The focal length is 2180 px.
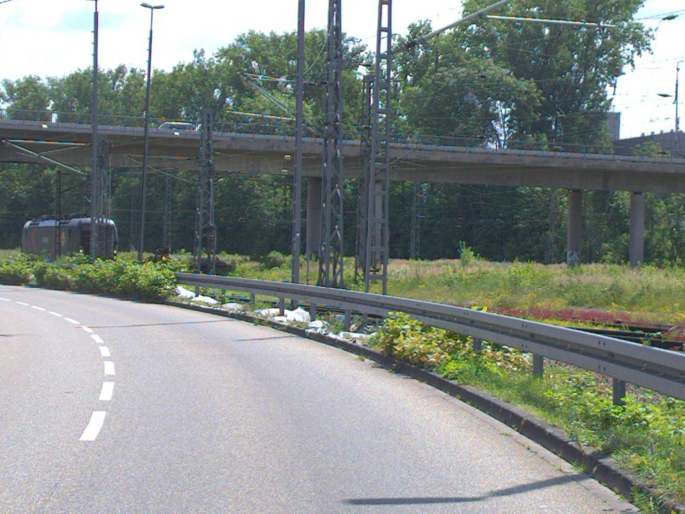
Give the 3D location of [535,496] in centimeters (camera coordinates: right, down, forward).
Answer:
(120, 147, 1348)

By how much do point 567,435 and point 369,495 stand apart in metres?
3.45

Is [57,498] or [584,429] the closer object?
[57,498]

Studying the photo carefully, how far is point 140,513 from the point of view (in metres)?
12.6

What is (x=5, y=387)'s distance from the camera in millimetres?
23279

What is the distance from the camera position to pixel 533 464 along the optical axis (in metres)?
15.4

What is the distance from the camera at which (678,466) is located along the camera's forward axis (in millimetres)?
13319

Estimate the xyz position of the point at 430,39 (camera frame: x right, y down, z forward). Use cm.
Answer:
(162, -399, 4022)

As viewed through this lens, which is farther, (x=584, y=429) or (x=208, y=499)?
(x=584, y=429)

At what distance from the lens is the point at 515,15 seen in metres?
40.8

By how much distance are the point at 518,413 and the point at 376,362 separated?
8.73 m

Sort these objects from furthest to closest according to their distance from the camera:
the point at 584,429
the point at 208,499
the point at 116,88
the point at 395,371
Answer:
1. the point at 116,88
2. the point at 395,371
3. the point at 584,429
4. the point at 208,499

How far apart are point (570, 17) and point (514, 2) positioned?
1212mm

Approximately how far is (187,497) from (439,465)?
249cm

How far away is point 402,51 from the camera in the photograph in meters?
40.1

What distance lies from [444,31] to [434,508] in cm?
2785

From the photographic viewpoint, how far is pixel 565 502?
13.0 metres

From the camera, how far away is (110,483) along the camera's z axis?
47.0 feet

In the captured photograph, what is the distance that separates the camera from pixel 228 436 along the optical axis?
57.7 feet

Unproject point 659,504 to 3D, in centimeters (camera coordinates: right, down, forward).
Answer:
(183, 142, 1256)

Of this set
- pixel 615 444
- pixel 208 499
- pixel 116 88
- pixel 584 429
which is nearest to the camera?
pixel 208 499

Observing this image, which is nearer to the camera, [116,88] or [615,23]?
[615,23]

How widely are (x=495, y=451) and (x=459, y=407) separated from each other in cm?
410
